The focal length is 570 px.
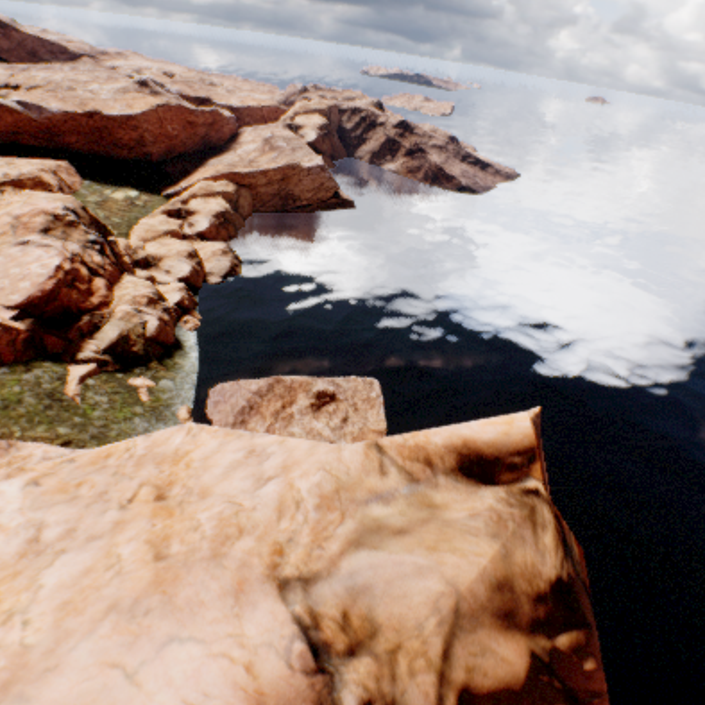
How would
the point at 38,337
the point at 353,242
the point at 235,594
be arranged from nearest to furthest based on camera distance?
the point at 235,594 < the point at 38,337 < the point at 353,242

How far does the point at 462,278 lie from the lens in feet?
229

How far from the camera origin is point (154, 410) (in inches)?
1659

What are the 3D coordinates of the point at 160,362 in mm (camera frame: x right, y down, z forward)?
(-15053, 463, 46795)

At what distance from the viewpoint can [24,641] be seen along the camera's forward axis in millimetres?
8870

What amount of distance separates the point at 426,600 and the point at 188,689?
4.04 metres

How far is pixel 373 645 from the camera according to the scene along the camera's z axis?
9831mm

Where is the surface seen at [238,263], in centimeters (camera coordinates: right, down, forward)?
(-1258, -1022, 6422)

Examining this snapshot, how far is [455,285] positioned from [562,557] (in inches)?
2258

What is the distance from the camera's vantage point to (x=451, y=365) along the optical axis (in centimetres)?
5292

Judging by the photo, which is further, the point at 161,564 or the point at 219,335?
the point at 219,335

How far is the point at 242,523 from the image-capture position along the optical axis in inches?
436

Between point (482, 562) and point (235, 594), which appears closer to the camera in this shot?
point (235, 594)

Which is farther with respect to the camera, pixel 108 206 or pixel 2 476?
pixel 108 206

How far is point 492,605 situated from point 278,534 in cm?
415

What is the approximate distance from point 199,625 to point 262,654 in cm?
104

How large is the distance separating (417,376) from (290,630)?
41737 mm

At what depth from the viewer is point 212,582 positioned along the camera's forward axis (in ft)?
33.0

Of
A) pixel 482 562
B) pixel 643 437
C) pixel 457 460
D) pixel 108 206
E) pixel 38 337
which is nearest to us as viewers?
pixel 482 562

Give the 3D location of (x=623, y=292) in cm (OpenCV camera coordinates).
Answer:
(3548, -799, 7231)

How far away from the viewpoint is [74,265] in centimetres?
4575

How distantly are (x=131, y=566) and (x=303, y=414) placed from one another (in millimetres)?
33398

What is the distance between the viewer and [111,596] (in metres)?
9.75
